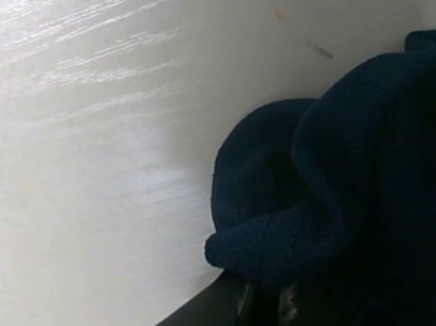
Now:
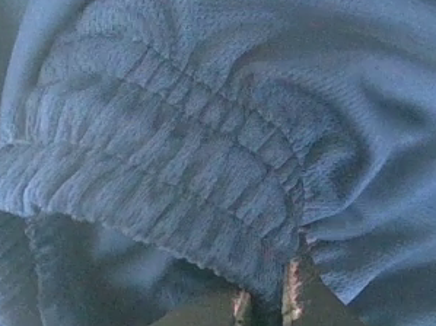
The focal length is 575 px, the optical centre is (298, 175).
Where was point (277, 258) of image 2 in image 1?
on the gripper
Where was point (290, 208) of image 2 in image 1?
moved
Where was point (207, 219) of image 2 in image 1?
moved
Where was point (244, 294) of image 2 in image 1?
on the gripper
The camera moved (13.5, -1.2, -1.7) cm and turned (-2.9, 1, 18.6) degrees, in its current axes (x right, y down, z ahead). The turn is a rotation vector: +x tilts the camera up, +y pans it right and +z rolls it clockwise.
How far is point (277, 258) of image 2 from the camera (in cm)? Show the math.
In image 1: it moves with the camera, so can't triangulate
Estimated depth ~ 11.7 cm
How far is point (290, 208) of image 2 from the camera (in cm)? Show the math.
In image 1: it moved, so can't triangulate
Estimated depth ~ 12.5 cm
